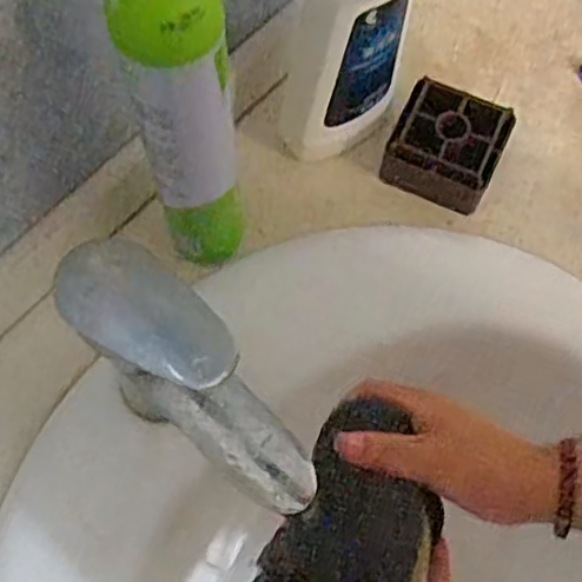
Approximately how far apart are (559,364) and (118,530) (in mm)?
321

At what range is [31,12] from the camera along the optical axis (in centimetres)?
38.0

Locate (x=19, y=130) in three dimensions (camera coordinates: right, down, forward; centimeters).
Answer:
(-15.2, -8.9, 43.0)

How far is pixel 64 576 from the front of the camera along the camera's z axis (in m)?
0.442

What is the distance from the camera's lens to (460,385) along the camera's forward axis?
52.4 centimetres

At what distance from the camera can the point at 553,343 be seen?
20.57 inches

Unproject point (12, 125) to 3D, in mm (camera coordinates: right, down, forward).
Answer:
(-153, -90, 422)

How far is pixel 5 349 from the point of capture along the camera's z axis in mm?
506

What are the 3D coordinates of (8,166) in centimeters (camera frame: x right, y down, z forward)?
(-16.4, -7.1, 44.3)

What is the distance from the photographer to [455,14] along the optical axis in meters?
0.652

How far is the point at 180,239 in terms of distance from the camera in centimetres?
53.2

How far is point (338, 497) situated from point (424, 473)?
50mm

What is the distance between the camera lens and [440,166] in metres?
0.536

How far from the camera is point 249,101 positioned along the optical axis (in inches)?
22.39
